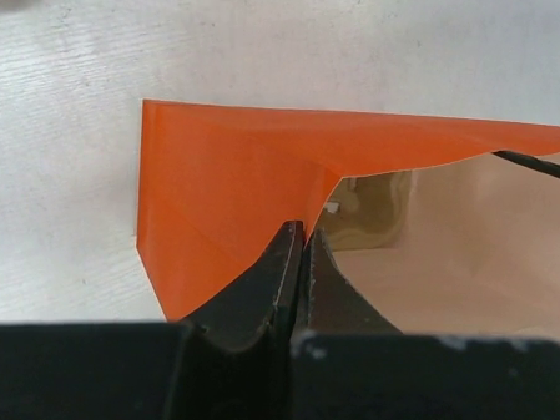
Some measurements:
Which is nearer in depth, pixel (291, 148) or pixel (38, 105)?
Pixel (291, 148).
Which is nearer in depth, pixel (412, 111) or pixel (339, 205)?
Pixel (339, 205).
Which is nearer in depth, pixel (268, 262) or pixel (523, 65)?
Pixel (268, 262).
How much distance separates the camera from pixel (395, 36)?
Roughly 0.440 metres.
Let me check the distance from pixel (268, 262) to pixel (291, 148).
Roughly 0.066 metres.
